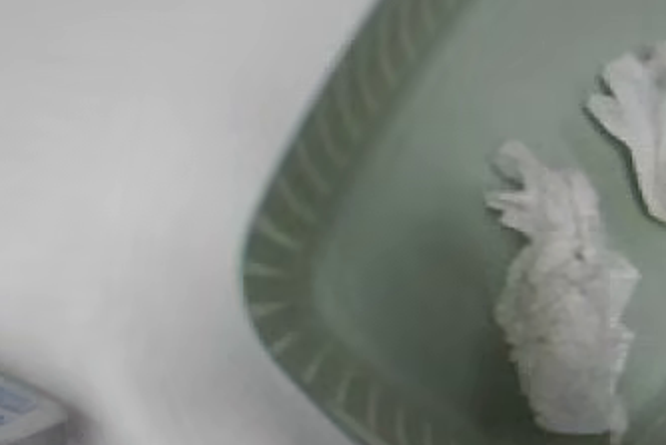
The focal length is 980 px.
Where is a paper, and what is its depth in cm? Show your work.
Position in the image: (571, 288)
Edge pixels: (558, 171), (576, 434)
Size in the image = sqrt((576 - 558)^2 + (434 - 171)^2) = 264 px
Actual size: about 8.6 cm
Depth = focal length * actual size / size in the image = 980 * 8.6 / 264 = 31.9 cm
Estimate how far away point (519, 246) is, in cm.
33.1
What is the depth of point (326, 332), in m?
0.33
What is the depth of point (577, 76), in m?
0.34
